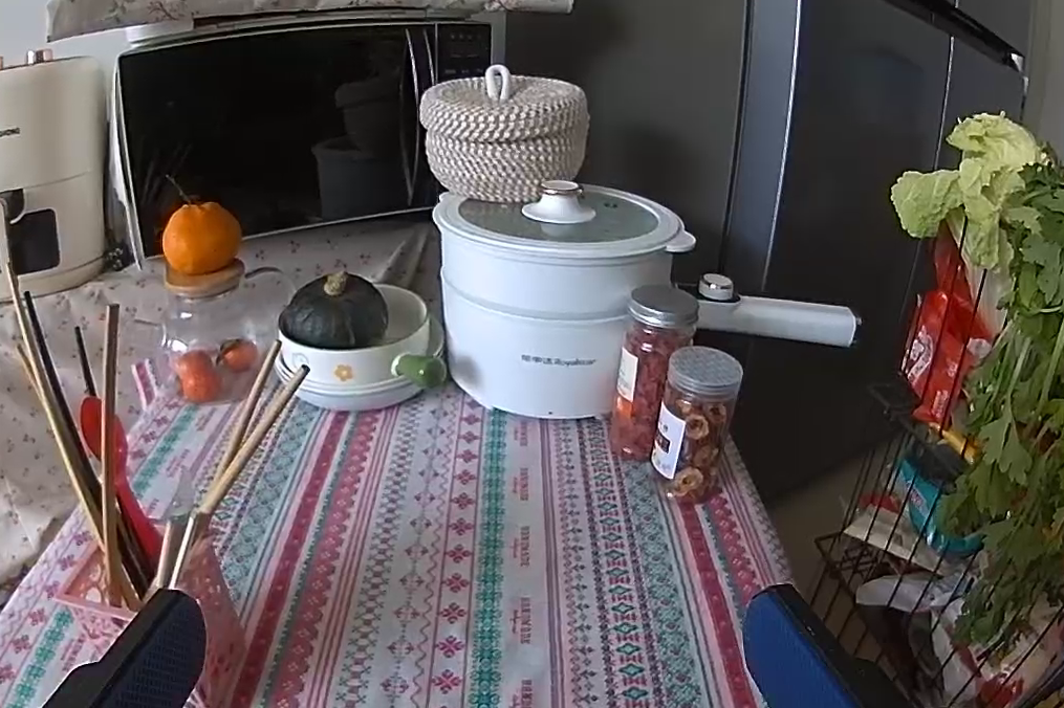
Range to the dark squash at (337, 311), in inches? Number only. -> 22.8
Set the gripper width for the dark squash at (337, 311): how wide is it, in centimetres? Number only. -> 9.8
